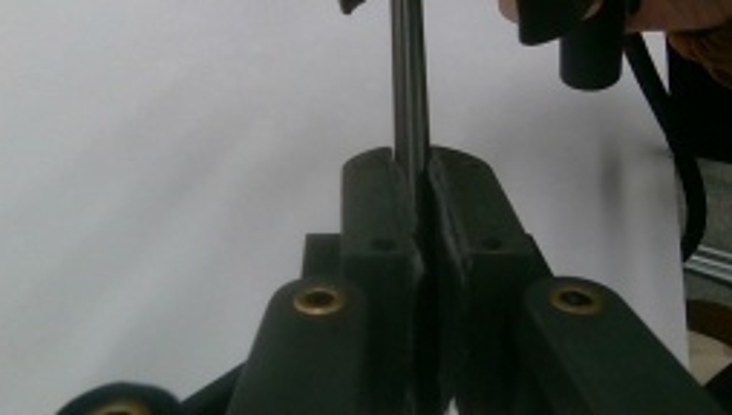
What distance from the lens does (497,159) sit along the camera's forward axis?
33.7cm

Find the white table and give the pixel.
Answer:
(27, 174)

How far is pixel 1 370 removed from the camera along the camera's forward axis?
0.680ft

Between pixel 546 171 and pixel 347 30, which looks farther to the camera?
pixel 347 30

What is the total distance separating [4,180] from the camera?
0.915 feet

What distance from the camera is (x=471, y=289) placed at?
0.256 feet

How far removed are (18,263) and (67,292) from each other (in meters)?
0.03

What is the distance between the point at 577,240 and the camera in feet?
0.96

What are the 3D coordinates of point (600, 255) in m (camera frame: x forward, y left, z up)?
(0.288, -0.107, -0.021)

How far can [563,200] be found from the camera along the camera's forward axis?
316 mm

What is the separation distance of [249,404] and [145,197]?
242mm

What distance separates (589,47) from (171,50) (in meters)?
0.26

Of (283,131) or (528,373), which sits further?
(283,131)

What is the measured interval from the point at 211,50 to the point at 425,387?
35.0 cm

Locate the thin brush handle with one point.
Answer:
(404, 33)

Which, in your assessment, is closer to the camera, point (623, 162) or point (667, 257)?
point (667, 257)

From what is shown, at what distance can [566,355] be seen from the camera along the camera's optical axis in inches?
2.51

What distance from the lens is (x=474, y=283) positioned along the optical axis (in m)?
0.08

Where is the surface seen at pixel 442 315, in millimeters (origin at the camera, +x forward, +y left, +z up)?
(88, -10, -15)
